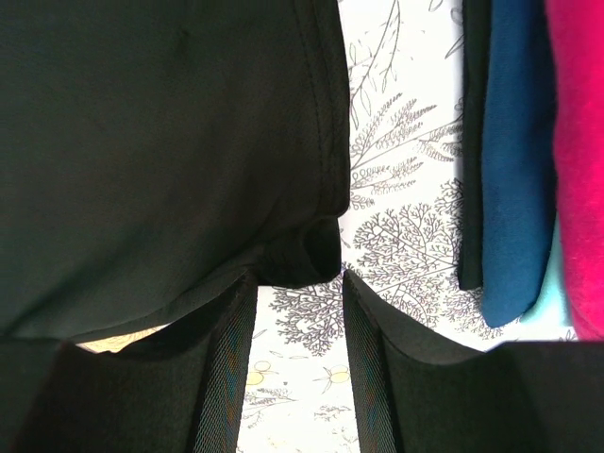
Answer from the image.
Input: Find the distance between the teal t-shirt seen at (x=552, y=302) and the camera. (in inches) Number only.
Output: 5.8
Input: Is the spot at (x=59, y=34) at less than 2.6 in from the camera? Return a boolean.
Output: false
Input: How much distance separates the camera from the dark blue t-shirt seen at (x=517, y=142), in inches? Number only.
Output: 4.6
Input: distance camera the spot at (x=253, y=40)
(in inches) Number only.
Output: 4.6
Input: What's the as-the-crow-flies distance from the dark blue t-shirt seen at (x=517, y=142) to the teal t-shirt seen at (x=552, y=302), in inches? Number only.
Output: 2.9
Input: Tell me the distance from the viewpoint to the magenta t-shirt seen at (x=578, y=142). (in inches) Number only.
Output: 3.6
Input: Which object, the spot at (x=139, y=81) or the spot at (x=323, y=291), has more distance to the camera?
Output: spot at (x=323, y=291)
